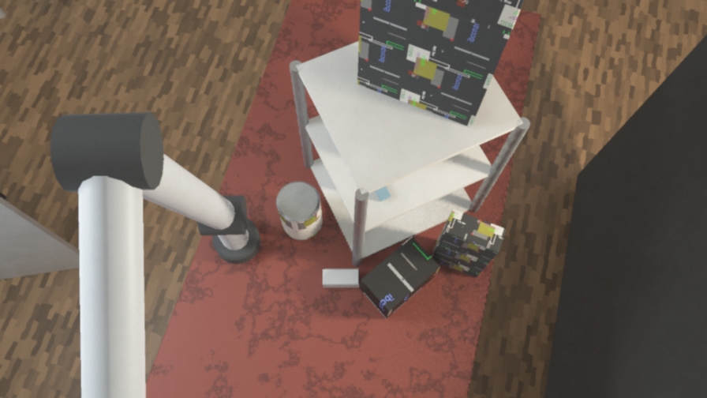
the can located at (x=300, y=210) depth: 1.003 meters
depth of the box located at (x=467, y=243): 0.941 meters
the block located at (x=340, y=278) z distance from camera: 1.049 meters
farthest of pixel (x=311, y=159) and pixel (x=438, y=34): Pixel (x=311, y=159)
3D distance between the box located at (x=467, y=243) and the can located at (x=300, y=210): 0.280 meters
range to pixel (x=630, y=79): 2.043 meters
greater camera distance (pixel (x=363, y=111), pixel (x=383, y=238)): Pixel (x=383, y=238)
the block located at (x=340, y=278) / pixel (x=438, y=34) distance: 0.515 meters
